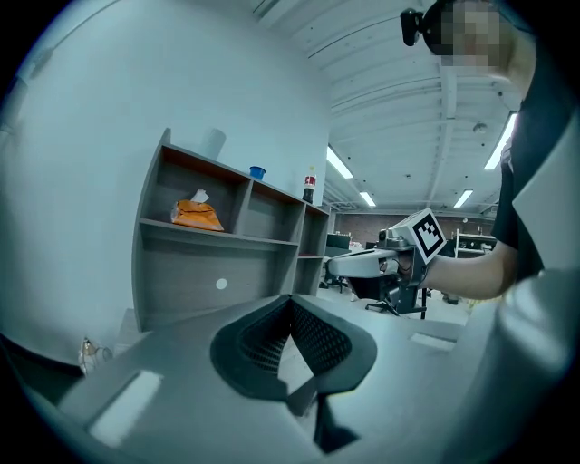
Q: Where along the depth axis is the spot at pixel (331, 141), counting from the camera in m?
A: 2.24 metres
Q: Range to the spot at pixel (317, 163) in m?
A: 0.97 metres
Q: How far does the spot at pixel (362, 233) lie from the point of view of this shot in m?
A: 5.14 metres
Q: Looking at this photo, is the spot at pixel (226, 263) farther from the camera than the spot at pixel (371, 201)?
A: no
